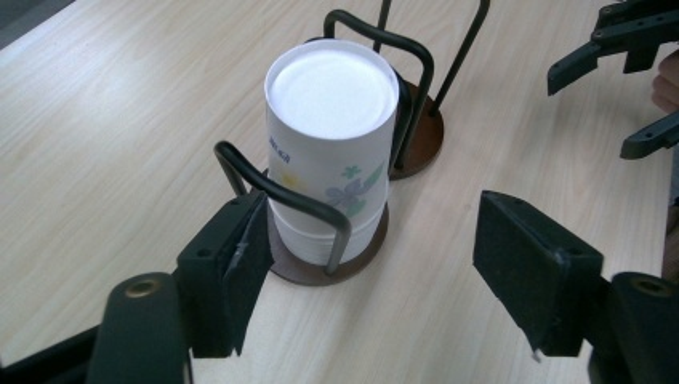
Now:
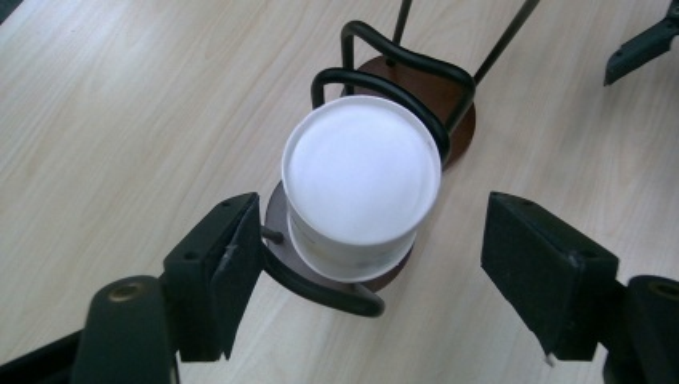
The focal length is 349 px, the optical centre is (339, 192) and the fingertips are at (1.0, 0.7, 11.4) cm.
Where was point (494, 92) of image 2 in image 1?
[460, 112]
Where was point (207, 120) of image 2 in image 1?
[199, 122]
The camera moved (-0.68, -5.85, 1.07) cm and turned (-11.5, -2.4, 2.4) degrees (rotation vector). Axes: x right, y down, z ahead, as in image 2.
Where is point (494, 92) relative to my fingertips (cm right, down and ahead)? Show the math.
Same point in image 1: (460, 112)
Lens distortion: small
Without the rotation = (460, 112) rotated by (11.5, 2.4, -2.4) degrees = (481, 26)
Parallax in y = 26 - 92 = -66 px
Pixels from centre = 26 - 192 = -166 px
Depth = (focal length × move down - pixels from centre × move ahead) / parallax = (349 × (-5.85) - (-166) × 1.07) / (-66) = (-2041.65 - (-177.62)) / (-66) = -1864.03 / (-66) = 28.2 cm
Right of the camera = (x - centre x) × depth / focal length = (494 - 339) × 28.2 / 349 = 12.5 cm
Down from the camera = (y - centre y) × depth / focal length = (92 - 192) × 28.2 / 349 = -8.1 cm
From the fingertips = (right, down, depth) - fingertips = (12.5, -8.1, 28.2) - (1.0, 0.7, 11.4) = (11.5, -8.8, 16.8) cm
Would closing now pinch that exact spot? no
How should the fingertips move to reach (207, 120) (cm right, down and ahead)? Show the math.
Same point in image 1: (199, 122)
Lens distortion: small
Without the rotation = (199, 122) rotated by (11.5, 2.4, -2.4) degrees = (203, 53)
Parallax in y = 53 - 120 = -67 px
Pixels from centre = 53 - 192 = -139 px
Depth = (focal length × move down - pixels from centre × move ahead) / parallax = (349 × (-5.85) - (-139) × 1.07) / (-67) = (-2041.65 - (-148.73)) / (-67) = -1892.92 / (-67) = 28.3 cm
Right of the camera = (x - centre x) × depth / focal length = (207 - 339) × 28.3 / 349 = -10.7 cm
Down from the camera = (y - centre y) × depth / focal length = (120 - 192) × 28.3 / 349 = -5.8 cm
From the fingertips = (right, down, depth) - fingertips = (-10.7, -5.8, 28.3) - (1.0, 0.7, 11.4) = (-11.7, -6.5, 16.9) cm
Would closing now pinch that exact spot? no
